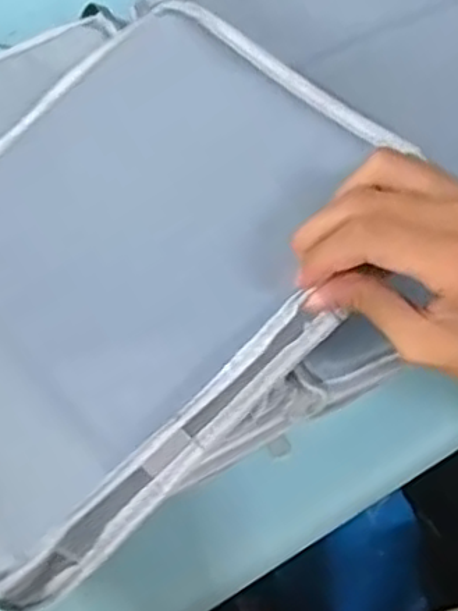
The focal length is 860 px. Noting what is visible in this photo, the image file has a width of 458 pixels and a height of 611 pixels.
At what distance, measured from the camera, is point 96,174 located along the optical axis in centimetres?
48.8

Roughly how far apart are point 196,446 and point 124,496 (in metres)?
0.040

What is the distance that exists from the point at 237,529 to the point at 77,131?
26.1cm

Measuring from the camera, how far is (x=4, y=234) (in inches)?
18.90

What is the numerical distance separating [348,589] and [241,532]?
71.6cm

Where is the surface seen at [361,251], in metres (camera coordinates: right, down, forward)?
(0.054, -0.022, 0.347)

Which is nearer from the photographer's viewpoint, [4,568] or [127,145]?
[4,568]

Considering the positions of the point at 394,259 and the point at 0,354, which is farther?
the point at 0,354

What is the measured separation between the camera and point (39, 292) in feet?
1.512

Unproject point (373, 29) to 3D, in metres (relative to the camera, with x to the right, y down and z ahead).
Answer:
(0.096, -0.182, 0.561)

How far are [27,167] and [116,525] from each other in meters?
0.212

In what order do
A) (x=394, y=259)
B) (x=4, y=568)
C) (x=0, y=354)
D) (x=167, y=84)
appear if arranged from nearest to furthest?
(x=394, y=259) < (x=4, y=568) < (x=0, y=354) < (x=167, y=84)

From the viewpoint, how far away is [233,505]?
54.2cm

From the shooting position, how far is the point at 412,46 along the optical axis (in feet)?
1.818

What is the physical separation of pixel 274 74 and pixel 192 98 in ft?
0.164

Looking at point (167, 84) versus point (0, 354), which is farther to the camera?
point (167, 84)

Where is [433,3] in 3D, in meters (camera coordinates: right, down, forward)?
(0.134, -0.198, 0.554)

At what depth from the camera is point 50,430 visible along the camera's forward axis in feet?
1.374

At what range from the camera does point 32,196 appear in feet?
1.603

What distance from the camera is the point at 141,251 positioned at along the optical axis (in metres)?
0.464

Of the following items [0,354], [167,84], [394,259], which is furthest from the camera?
[167,84]

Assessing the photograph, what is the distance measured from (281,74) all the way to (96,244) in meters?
0.136

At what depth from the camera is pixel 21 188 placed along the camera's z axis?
0.492 meters
